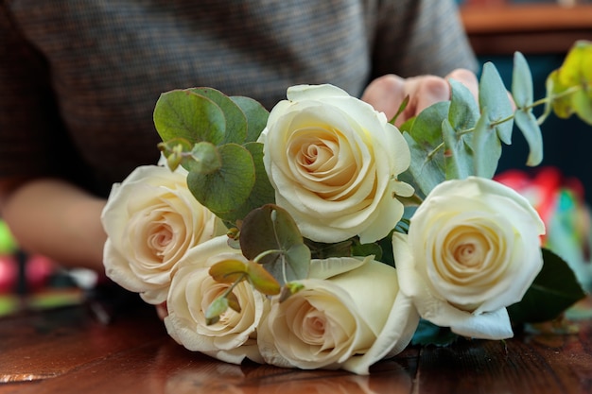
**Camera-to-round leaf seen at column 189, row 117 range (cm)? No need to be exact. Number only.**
52

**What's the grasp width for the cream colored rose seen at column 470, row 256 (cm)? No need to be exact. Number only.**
7

